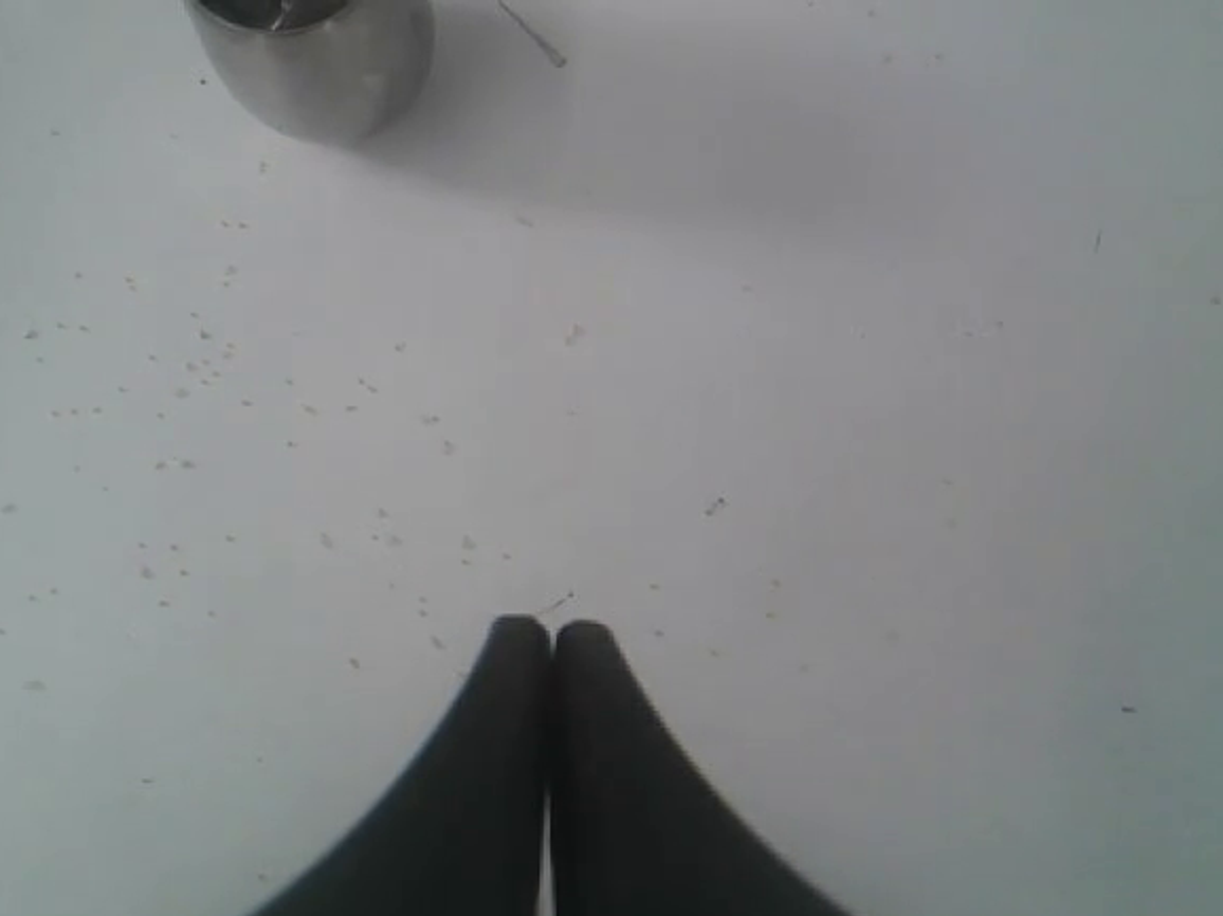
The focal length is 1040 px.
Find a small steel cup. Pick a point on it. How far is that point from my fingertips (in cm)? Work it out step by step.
Where the fingertips would meet: pixel (555, 738), depth ≈ 12.0 cm
Small steel cup: pixel (320, 68), depth ≈ 32.8 cm
Ahead = object depth - fingertip depth = 32.8 - 12.0 = 20.8 cm
Right of the fingertips ≈ -7.4 cm
Down from the fingertips ≈ -15.5 cm
Straight-line distance = √(ahead² + right² + down²) = √(20.8² + (-7.4)² + (-15.5)²) = 27.0 cm
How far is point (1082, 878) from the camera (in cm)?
32.6
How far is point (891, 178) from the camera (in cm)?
38.4
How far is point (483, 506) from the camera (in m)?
0.362
